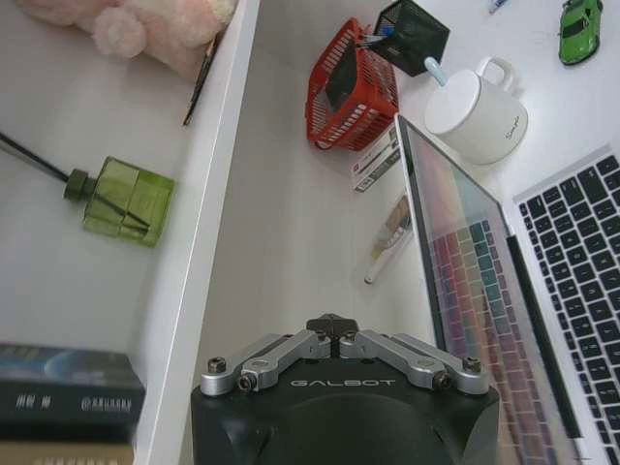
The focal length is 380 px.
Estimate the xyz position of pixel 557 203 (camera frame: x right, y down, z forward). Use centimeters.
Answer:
(23.2, -3.2, 35.7)

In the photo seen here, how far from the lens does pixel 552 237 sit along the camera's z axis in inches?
13.92

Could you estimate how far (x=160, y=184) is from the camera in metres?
0.494

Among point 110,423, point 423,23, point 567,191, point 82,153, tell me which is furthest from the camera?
point 423,23

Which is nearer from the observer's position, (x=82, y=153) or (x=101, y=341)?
(x=101, y=341)

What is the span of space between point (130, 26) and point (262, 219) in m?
0.316

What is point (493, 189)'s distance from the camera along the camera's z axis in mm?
433

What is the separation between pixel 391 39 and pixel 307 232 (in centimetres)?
31.9

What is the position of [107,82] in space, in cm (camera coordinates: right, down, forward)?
(-30.3, -23.1, 56.2)

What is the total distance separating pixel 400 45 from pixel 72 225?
1.699 feet

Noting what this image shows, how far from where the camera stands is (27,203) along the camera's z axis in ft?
1.521

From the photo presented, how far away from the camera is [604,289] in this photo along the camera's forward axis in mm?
307

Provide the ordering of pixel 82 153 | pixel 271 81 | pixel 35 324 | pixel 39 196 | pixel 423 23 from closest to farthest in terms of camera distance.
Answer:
pixel 35 324 → pixel 39 196 → pixel 82 153 → pixel 423 23 → pixel 271 81

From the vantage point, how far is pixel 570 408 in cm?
30.0

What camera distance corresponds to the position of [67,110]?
521 mm

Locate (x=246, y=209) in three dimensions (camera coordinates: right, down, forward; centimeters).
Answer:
(-10.2, -4.5, 60.3)

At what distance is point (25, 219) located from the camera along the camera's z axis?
1.499 feet

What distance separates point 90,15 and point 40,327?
419 millimetres

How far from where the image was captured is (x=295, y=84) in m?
0.793

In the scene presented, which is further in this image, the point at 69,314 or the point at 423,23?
the point at 423,23

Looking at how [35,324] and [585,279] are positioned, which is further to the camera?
[35,324]

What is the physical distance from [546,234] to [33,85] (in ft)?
2.117

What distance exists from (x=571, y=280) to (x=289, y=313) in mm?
358
